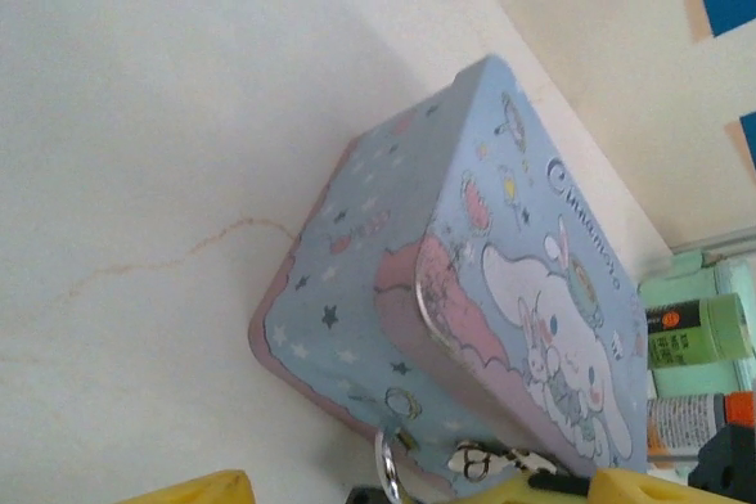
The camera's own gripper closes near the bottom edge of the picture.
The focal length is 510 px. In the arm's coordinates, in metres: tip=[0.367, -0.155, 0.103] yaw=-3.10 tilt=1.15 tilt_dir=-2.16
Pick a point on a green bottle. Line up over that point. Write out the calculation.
Green bottle: pixel (703, 331)
Going straight down, the gripper lands at: (184, 495)
Gap right in the image ≈ 0.327 m
Gap up in the image ≈ 0.111 m
Image right, in the arm's axes = (cos(yaw), sin(yaw)) = (cos(-3.10), sin(-3.10)) = (-0.999, -0.042)
Image up, in the arm's axes = (-sin(yaw), cos(yaw)) = (0.042, -0.999)
Move = gap right * image right + gap up * image up = 0.327 * (-0.999, -0.042) + 0.111 * (0.042, -0.999) = (-0.322, -0.125) m
Target = tip + move = (0.367, -0.155) + (-0.322, -0.125) = (0.045, -0.280) m
Length of the move = sqrt((-0.322)^2 + (-0.125)^2) = 0.345 m
Lined up to begin with (within 0.02 m)? 0.345 >= 0.02, so no
